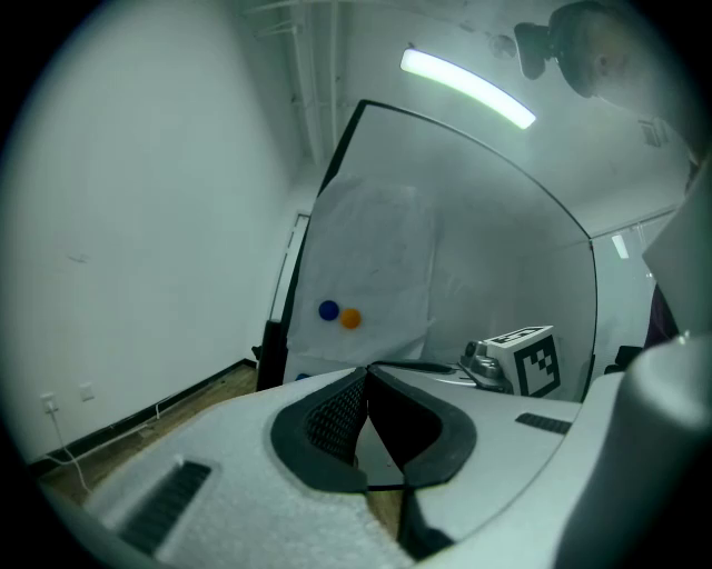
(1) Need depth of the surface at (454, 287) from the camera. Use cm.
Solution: 27.1
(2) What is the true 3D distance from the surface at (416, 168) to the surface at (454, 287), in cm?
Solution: 25.0
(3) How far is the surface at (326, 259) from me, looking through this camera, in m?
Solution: 0.254
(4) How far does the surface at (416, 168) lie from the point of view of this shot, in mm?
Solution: 296
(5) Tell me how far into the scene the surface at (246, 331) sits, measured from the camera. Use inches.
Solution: 79.4
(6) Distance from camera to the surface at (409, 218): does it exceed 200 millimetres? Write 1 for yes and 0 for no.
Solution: 1
